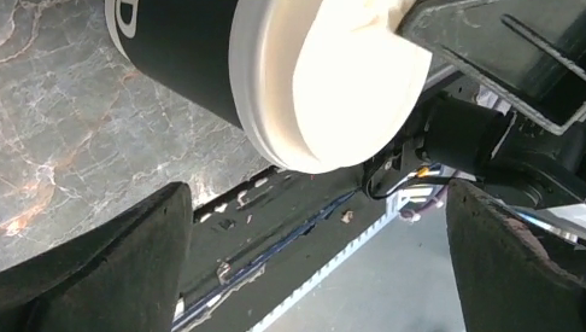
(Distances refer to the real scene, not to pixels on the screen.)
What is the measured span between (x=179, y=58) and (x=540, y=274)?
0.143 m

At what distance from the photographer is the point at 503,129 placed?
1.380ft

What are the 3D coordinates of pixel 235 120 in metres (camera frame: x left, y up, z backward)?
(0.019, 0.016, -0.178)

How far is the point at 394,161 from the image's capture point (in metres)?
0.448

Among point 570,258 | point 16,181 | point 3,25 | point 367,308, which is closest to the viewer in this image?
point 570,258

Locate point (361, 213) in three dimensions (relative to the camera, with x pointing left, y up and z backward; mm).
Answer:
(-59, -40, -451)

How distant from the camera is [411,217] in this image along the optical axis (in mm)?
536

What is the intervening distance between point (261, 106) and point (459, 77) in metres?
0.388

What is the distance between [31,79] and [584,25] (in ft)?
0.701

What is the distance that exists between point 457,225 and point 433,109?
345 millimetres

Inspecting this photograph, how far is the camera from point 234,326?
37.0 centimetres

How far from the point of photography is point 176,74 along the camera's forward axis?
0.643ft

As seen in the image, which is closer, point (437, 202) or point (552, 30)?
point (552, 30)

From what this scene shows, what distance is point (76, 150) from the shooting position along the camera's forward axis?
0.782ft

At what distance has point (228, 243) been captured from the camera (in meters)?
0.340

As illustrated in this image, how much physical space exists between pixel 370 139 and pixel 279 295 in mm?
239

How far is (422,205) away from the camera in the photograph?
54.7 cm

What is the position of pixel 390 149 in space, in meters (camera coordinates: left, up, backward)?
(-0.083, 0.015, -0.438)

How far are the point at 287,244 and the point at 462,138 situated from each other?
0.177 m

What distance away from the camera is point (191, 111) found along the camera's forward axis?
0.280 meters

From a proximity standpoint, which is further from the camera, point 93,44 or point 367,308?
point 367,308

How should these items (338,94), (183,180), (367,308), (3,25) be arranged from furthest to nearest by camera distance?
(367,308), (183,180), (3,25), (338,94)

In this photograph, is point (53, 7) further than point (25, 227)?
No
